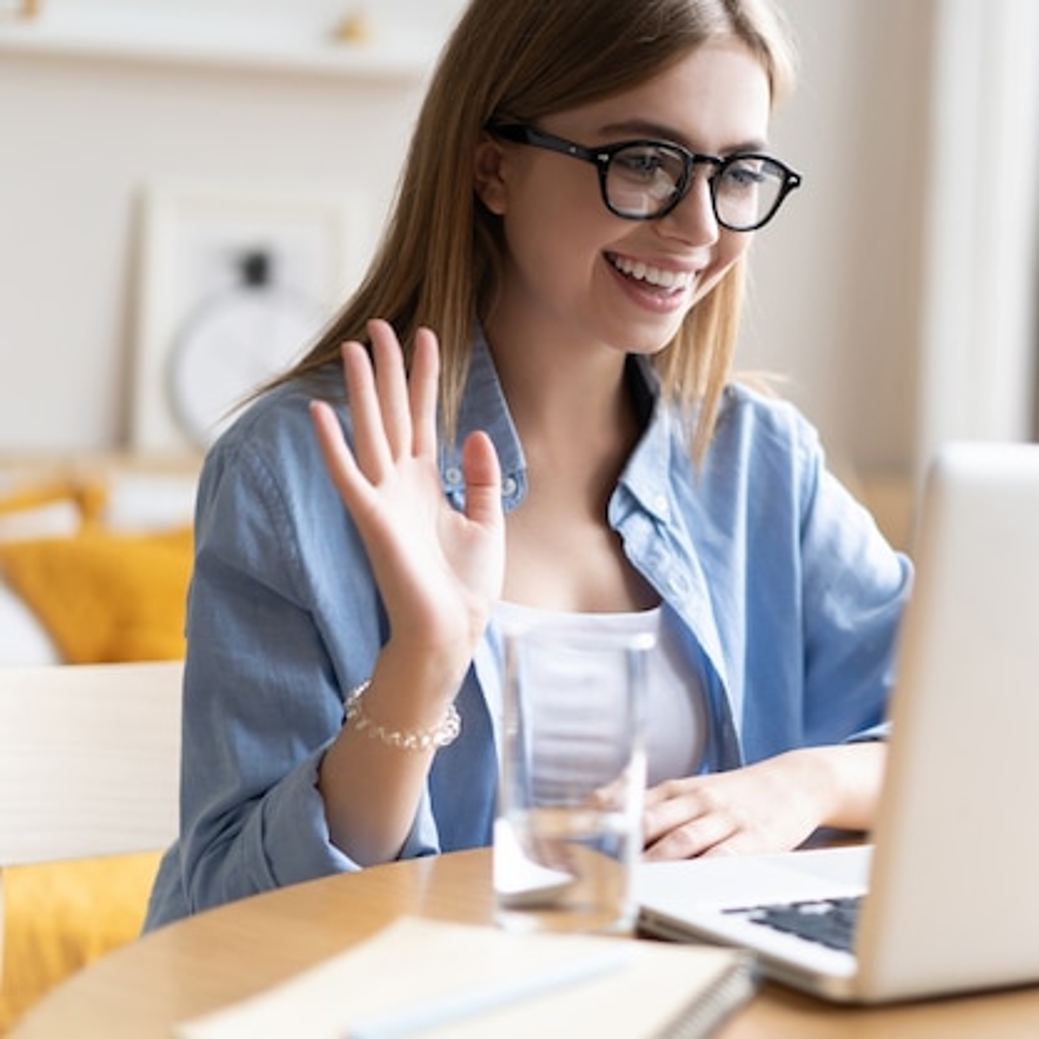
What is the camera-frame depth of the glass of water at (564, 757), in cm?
93.8
